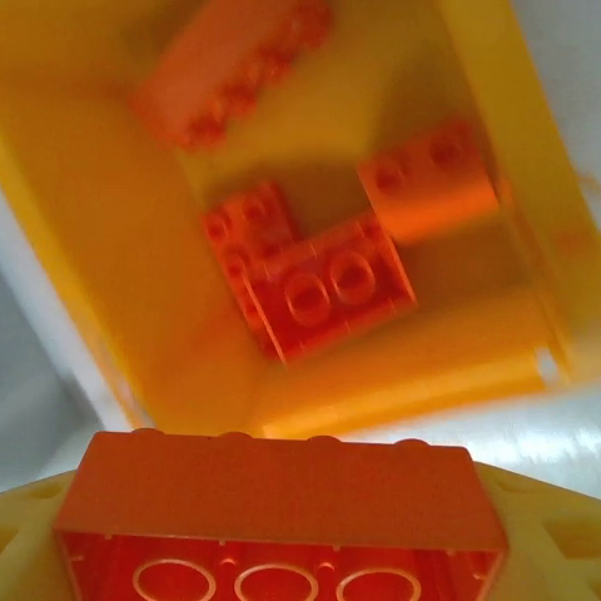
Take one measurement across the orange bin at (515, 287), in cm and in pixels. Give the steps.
Actual size ≈ 13.1 cm
Opposite edges: (18, 218), (590, 218)
Size in pixels = 590 − 18 = 572 px
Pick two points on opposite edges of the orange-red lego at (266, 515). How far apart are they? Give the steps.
Actual size ≈ 5.7 cm
Opposite edges: (58, 515), (496, 515)
Size in pixels = 496 − 58 = 438 px
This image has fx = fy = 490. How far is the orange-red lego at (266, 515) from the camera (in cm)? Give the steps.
Depth = focal length × actual size ÷ size in pixels = 490 × 5.7 ÷ 438 = 6.4 cm
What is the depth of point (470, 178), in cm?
13.4
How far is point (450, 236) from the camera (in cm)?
16.7
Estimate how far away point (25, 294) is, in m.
0.240
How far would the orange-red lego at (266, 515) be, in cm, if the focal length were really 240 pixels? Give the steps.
Depth = focal length × actual size ÷ size in pixels = 240 × 5.7 ÷ 438 = 3.1 cm
